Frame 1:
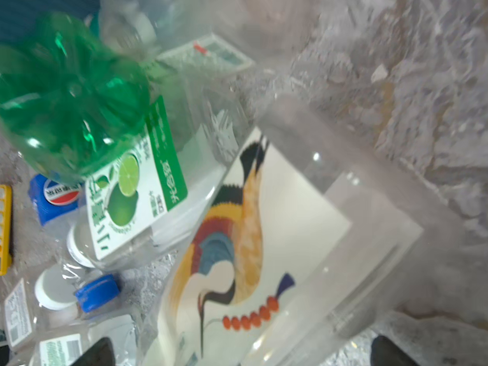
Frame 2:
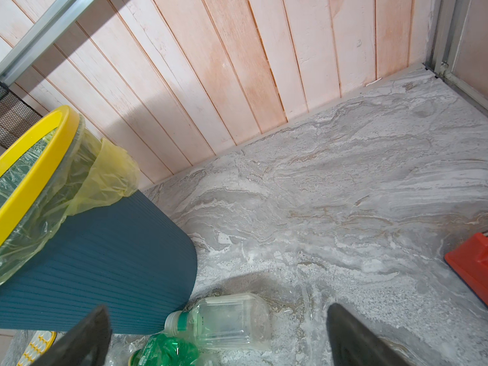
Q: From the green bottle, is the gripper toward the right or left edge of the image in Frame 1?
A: right
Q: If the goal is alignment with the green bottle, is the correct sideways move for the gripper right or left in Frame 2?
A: left
